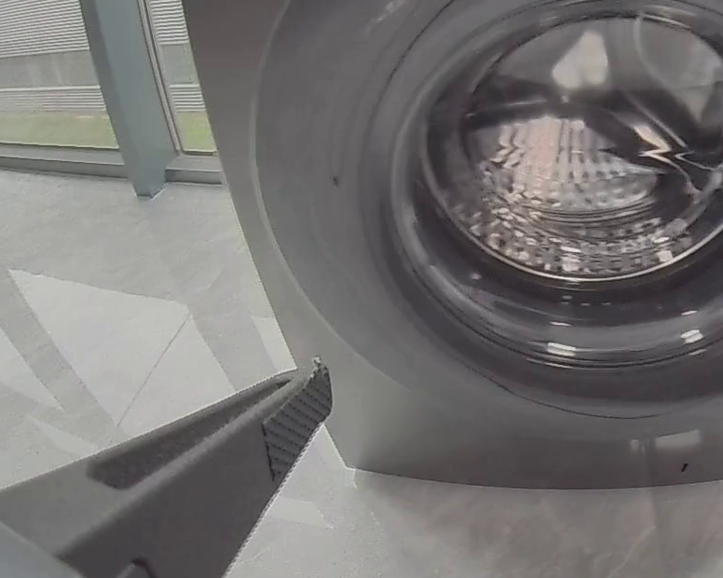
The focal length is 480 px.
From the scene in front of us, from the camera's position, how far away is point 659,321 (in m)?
0.37

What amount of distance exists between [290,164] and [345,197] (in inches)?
1.66

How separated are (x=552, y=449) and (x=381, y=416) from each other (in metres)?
0.19

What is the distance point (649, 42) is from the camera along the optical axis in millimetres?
224

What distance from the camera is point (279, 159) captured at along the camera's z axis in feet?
1.04

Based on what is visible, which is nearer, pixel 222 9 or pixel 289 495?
pixel 222 9

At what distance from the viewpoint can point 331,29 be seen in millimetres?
244

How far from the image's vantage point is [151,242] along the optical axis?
1216 mm

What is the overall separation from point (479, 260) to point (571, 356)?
119 millimetres

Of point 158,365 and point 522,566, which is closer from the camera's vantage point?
point 522,566

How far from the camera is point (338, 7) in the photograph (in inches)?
9.19

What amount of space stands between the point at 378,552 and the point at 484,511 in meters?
0.14

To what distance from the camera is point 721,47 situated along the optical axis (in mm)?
198

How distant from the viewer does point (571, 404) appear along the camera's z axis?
0.41 metres

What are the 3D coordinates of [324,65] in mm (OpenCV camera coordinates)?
(-26, -122, 262)

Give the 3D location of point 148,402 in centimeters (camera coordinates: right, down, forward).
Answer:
(-36.0, 20.0, 86.5)

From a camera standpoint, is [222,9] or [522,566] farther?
[522,566]
